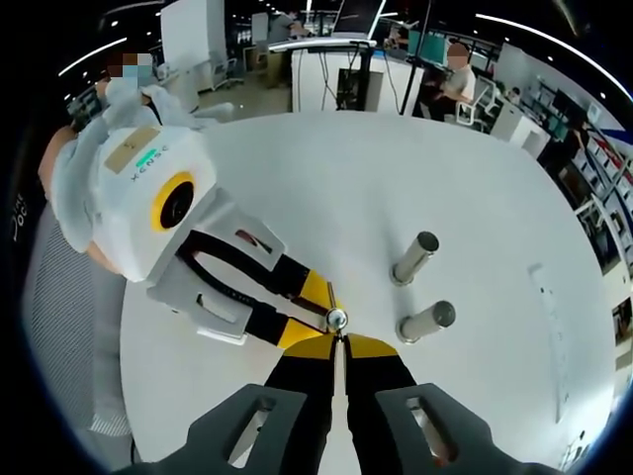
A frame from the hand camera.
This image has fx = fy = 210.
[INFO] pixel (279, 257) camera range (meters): 0.134
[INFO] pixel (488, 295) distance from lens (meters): 0.191
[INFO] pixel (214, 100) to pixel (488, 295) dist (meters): 3.819
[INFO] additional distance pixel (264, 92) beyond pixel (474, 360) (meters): 2.334
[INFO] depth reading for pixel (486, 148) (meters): 0.410
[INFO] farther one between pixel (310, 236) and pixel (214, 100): pixel (214, 100)
